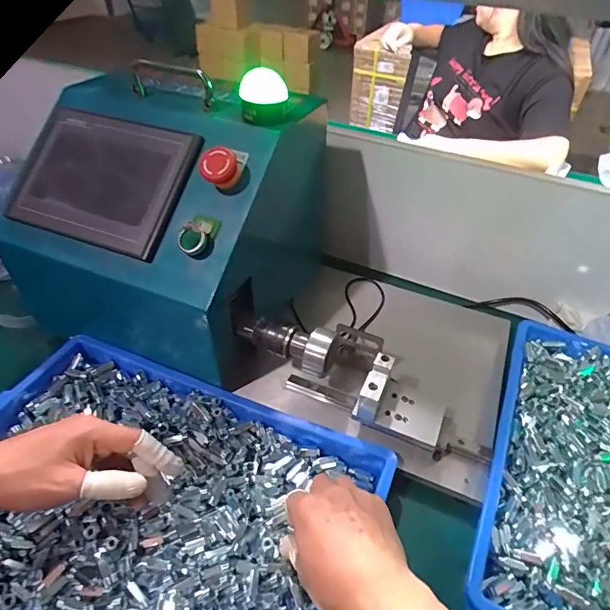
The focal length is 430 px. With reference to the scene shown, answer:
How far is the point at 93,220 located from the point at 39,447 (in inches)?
9.41

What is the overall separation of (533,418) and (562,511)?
0.10 meters

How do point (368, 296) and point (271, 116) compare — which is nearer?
point (271, 116)

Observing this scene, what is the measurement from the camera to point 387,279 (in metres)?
0.73

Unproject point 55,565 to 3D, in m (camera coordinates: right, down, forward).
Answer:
(-0.219, 0.230, 0.391)

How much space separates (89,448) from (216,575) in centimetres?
15.7

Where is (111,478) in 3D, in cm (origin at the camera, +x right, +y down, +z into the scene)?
(-15.8, 14.2, 36.1)

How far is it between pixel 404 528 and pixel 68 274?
460mm

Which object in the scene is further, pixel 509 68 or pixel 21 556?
pixel 509 68

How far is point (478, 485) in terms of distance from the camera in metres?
0.44

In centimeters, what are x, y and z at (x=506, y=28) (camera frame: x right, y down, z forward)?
(52.1, -71.2, 108.6)

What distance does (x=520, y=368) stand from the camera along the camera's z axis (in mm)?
512

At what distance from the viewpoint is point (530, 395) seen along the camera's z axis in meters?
0.49

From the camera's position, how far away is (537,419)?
0.47 meters

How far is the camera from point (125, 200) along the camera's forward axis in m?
0.53

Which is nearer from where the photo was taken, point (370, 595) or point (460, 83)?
point (370, 595)

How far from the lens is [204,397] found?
500 mm

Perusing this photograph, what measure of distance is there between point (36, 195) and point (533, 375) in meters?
0.62

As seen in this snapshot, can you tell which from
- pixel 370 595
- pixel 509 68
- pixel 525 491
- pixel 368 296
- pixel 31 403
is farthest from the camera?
pixel 509 68

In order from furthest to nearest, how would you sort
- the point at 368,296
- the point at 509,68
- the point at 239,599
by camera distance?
the point at 509,68 → the point at 368,296 → the point at 239,599

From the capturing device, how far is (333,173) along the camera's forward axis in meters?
0.66

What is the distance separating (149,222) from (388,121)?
213.9cm

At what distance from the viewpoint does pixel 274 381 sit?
1.832ft
